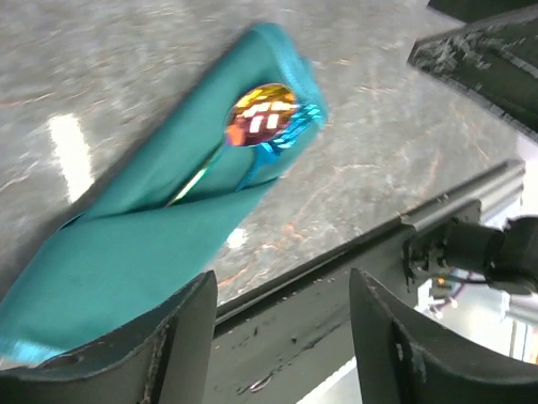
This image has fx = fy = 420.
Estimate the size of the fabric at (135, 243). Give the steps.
Physical size: about 25.3 cm
Endpoints: (23, 361), (308, 62)
Apparent size = sqrt((308 - 23)^2 + (361 - 62)^2) = 413 px
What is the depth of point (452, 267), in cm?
54.5
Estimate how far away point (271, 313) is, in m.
0.358
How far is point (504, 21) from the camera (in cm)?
17.6
